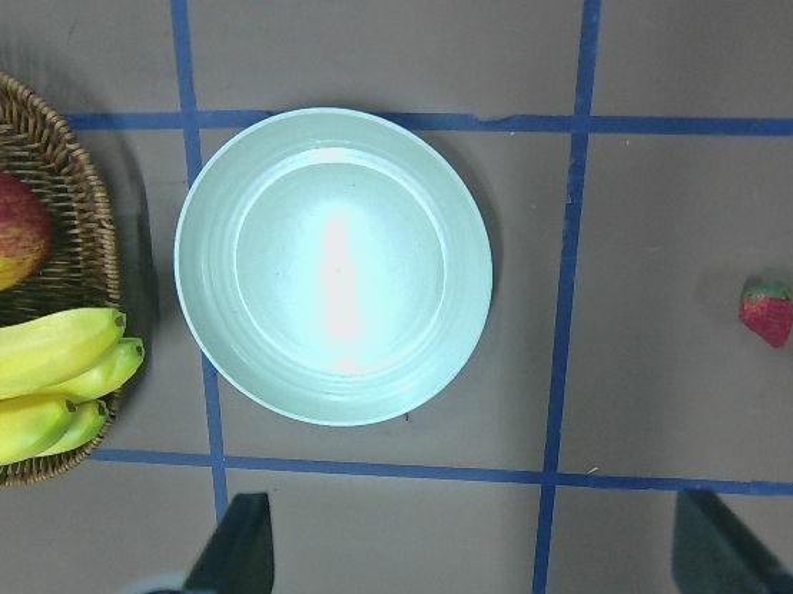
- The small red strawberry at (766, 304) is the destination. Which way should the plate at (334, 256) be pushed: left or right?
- right
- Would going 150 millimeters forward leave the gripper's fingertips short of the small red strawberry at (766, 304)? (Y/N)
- Y
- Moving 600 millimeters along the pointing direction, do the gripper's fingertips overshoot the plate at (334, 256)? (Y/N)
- Y
